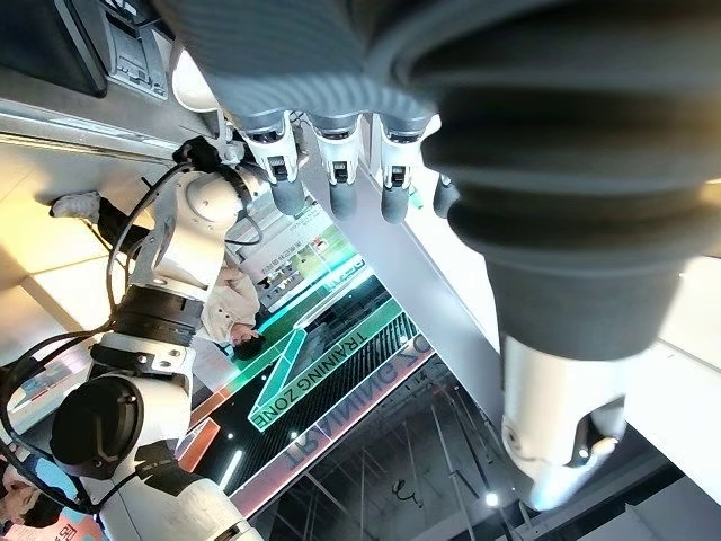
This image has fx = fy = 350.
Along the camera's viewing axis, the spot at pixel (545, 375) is 0.08 meters out.
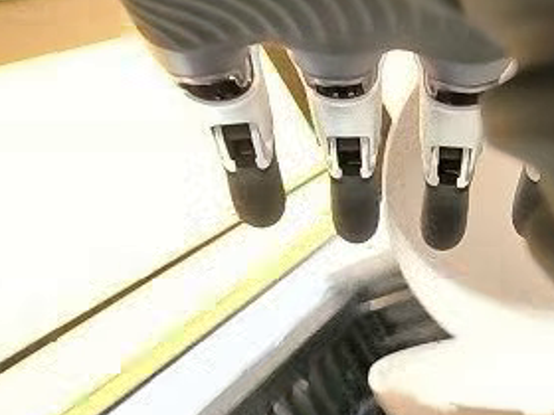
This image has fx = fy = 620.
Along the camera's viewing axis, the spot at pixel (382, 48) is 0.09 meters out.
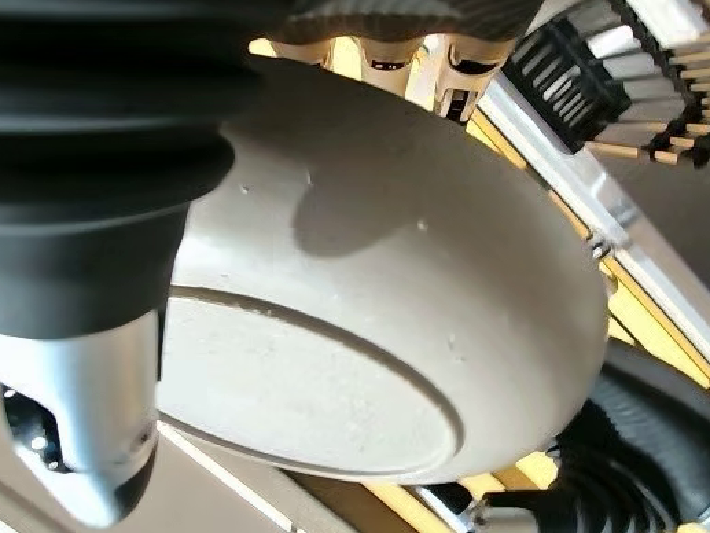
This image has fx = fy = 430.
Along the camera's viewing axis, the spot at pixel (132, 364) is 0.06 meters out.
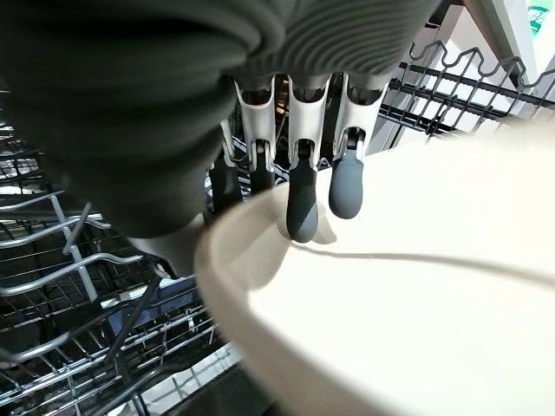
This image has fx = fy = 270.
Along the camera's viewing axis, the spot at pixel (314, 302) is 0.13 meters out.
